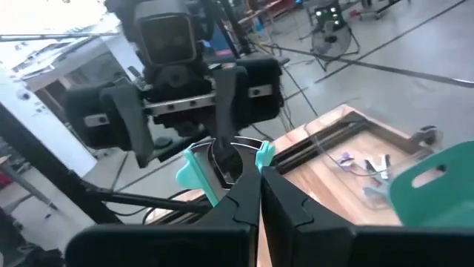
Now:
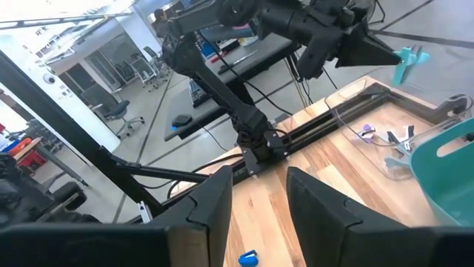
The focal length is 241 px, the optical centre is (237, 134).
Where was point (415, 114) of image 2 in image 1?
[390, 143]
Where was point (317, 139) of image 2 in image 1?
[297, 165]
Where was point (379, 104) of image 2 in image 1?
[356, 132]
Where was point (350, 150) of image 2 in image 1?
[330, 178]
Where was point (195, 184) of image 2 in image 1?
[171, 211]
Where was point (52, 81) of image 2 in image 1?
[27, 97]
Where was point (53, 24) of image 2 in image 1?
[34, 40]
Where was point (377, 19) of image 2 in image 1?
[352, 51]
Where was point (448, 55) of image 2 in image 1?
[417, 87]
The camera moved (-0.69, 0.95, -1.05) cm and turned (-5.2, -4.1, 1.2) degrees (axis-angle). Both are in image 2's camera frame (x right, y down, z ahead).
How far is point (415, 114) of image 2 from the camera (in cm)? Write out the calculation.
Same point in image 1: (390, 143)
Lens distortion: small
Corrected for the turn = (390, 143) rotated by (5.2, 4.1, -1.2) degrees = (416, 117)
Disparity in y = 117 − 114 = 3 px, too small to triangulate
Depth by eye ≈ 55.9 cm
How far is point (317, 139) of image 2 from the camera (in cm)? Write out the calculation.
Same point in image 1: (297, 165)
Lens distortion: small
Corrected for the turn = (297, 165) rotated by (5.2, 4.1, -1.2) degrees = (316, 142)
Disparity in y = 142 − 139 = 3 px, too small to triangulate
Depth by eye ≈ 67.2 cm
